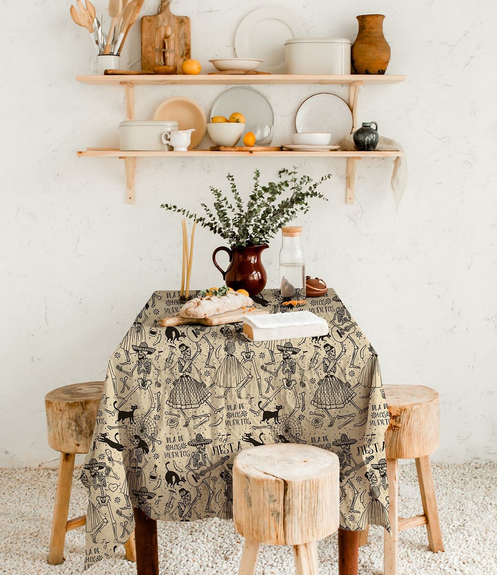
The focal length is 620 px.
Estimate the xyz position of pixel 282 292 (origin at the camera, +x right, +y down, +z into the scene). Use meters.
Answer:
(0.12, 0.02, 2.13)

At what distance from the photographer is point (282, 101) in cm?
255

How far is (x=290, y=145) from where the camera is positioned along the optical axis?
2.36m

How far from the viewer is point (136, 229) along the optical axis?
2.64 meters

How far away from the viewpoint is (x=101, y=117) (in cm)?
255

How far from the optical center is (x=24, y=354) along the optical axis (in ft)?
8.95

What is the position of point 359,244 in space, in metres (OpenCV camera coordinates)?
(0.47, -0.18, 2.65)

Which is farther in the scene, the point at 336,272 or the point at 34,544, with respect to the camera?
the point at 336,272

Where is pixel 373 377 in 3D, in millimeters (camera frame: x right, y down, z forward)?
(333, 240, 1658)

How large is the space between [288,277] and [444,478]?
122 cm

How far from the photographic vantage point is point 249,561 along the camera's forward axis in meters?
1.57

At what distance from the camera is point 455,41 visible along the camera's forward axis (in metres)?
2.51

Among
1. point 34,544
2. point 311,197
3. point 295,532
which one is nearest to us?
point 295,532

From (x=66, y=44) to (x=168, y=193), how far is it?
0.71 m

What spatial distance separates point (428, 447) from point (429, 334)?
0.85 meters

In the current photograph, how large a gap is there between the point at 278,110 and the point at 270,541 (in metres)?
1.71

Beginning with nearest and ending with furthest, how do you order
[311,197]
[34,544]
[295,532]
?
[295,532], [34,544], [311,197]

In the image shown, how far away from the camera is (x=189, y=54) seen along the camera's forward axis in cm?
245

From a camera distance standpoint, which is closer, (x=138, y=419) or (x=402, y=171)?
(x=138, y=419)

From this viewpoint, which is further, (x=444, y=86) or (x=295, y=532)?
(x=444, y=86)

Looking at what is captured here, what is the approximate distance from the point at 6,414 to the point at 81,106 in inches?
54.6

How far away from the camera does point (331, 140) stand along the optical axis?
8.36 feet

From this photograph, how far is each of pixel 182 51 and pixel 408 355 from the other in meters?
1.60
